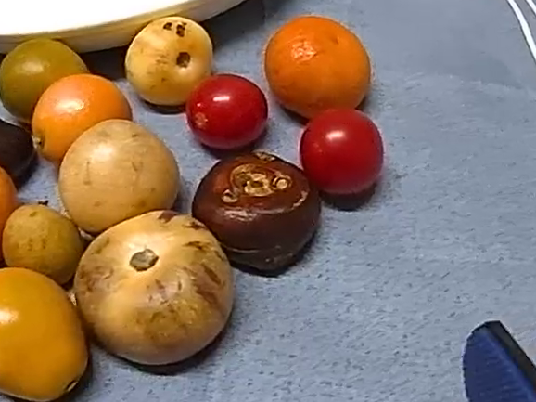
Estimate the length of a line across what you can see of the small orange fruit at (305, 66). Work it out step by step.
Actual span ≈ 4.2 cm
Edge pixels: (265, 74), (367, 54)
Span in the image = √((367 − 265)² + (74 − 54)²) = 104 px
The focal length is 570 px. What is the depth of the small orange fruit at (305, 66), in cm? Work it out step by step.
Depth = focal length × actual span ÷ span in the image = 570 × 4.2 ÷ 104 = 23.0 cm
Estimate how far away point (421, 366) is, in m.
0.153
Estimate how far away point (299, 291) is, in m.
0.177
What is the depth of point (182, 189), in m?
0.209
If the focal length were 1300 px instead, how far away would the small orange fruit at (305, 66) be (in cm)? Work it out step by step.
Depth = focal length × actual span ÷ span in the image = 1300 × 4.2 ÷ 104 = 52.5 cm
